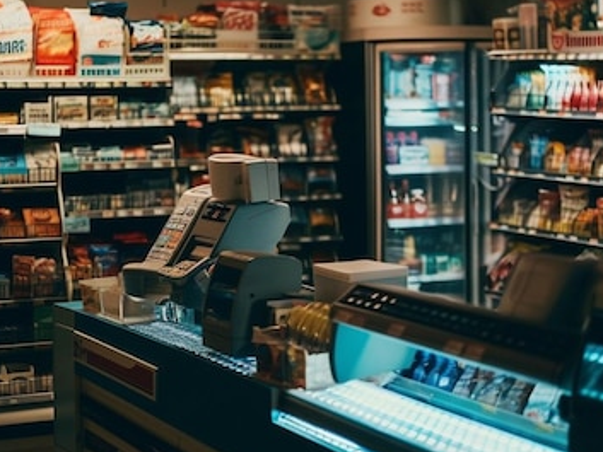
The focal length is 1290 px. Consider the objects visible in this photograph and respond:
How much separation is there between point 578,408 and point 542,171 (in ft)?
16.2

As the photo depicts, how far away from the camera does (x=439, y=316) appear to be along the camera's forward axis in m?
3.42

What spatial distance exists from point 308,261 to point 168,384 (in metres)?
4.11

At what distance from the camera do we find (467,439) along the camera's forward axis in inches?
129

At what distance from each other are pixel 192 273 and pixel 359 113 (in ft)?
13.2

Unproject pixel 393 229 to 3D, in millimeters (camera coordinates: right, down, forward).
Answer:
(644, 24, 8965)

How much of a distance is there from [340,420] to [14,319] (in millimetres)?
3948

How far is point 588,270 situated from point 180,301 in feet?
6.98

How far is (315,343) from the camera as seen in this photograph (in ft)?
12.7

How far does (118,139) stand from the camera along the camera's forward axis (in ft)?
25.6

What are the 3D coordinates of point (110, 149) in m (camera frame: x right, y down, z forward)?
(-1.11, -0.45, 7.47)

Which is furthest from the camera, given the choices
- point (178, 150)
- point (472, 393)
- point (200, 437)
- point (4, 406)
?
point (178, 150)

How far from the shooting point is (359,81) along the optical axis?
341 inches

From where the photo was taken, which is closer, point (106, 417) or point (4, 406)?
point (106, 417)

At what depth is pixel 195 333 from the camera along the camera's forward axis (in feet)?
15.8

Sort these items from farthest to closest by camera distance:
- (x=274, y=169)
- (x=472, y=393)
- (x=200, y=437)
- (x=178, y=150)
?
(x=178, y=150), (x=274, y=169), (x=200, y=437), (x=472, y=393)

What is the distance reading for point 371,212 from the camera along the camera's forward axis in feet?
28.3

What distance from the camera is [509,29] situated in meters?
7.75

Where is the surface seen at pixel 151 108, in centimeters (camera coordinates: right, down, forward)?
(-88, -69, 750)

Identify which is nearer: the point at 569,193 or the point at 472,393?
the point at 472,393

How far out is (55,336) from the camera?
5664 mm

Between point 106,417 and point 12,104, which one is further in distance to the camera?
point 12,104

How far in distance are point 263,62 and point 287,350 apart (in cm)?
512
